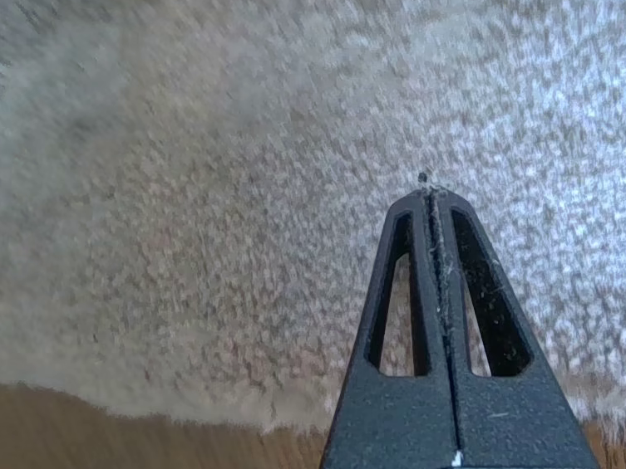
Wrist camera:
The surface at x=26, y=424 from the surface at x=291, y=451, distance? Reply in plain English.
14.9 centimetres
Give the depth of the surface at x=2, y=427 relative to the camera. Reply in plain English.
Maybe 27.7 centimetres.
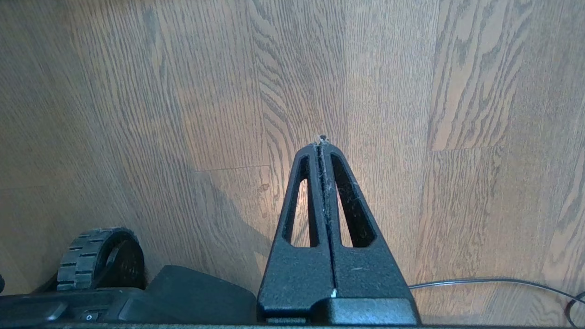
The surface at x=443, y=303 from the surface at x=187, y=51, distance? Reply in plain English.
63.8 centimetres
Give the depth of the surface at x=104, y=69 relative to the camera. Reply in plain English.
Maybe 41.9 centimetres.
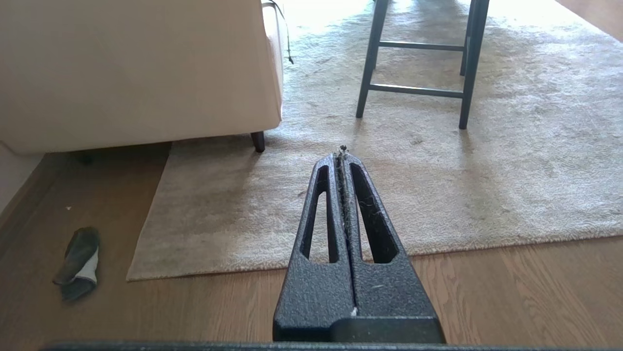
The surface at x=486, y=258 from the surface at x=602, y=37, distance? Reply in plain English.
139.2 centimetres
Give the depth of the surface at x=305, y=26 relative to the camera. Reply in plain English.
Maybe 172.7 centimetres.
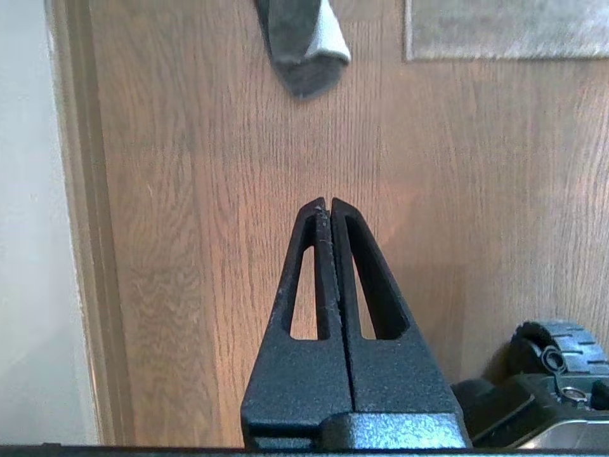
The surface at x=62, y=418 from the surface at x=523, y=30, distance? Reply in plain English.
72.3 centimetres
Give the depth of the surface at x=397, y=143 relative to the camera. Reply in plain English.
Maybe 55.1 centimetres.
